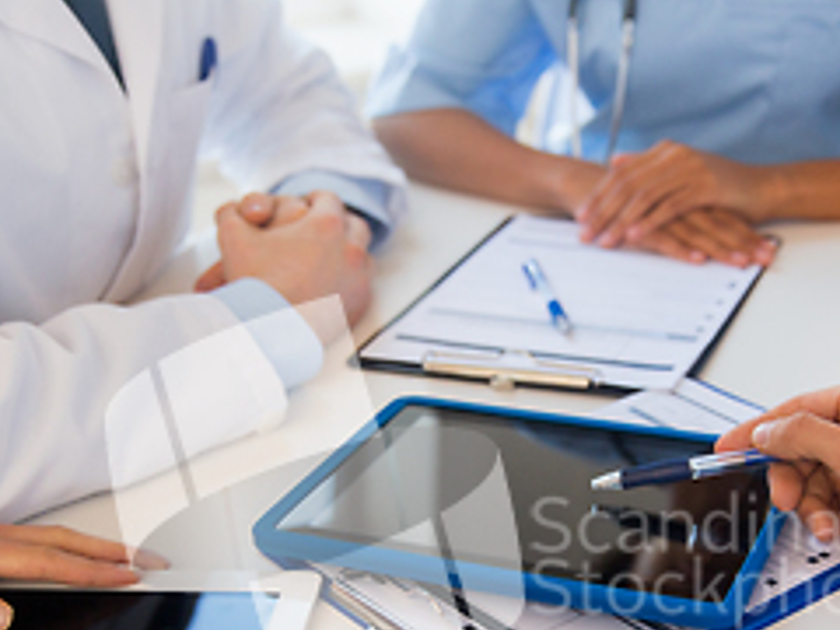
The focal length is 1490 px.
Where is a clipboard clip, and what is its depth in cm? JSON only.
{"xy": [512, 372], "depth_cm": 86.7}
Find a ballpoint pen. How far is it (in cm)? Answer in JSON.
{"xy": [680, 470], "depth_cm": 72.1}
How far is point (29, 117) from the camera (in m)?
0.870
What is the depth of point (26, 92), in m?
0.866
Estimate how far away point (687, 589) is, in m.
0.669
